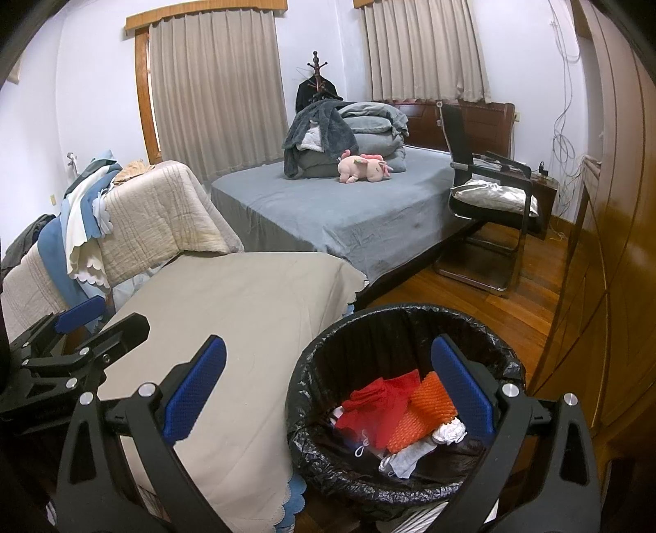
Need to know the nearer one: the trash located at (394, 414) or the point at (422, 136).
trash located at (394, 414)

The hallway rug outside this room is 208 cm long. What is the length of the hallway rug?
208 cm

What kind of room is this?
It is a bedroom.

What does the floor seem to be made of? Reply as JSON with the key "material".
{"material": "wood"}

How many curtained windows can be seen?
There are two curtained windows.

